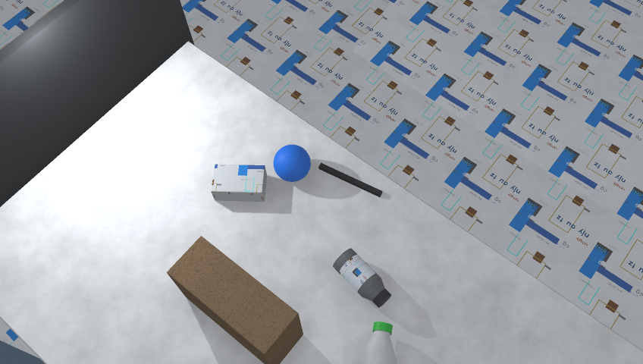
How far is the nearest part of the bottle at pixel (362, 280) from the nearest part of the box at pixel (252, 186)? 7.0 in.
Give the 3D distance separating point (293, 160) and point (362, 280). 9.4 in.
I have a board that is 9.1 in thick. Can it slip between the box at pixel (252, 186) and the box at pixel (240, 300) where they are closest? No.
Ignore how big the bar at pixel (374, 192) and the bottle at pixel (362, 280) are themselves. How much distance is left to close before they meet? 4.7 in.
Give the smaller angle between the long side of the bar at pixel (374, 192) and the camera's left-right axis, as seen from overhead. 28°.
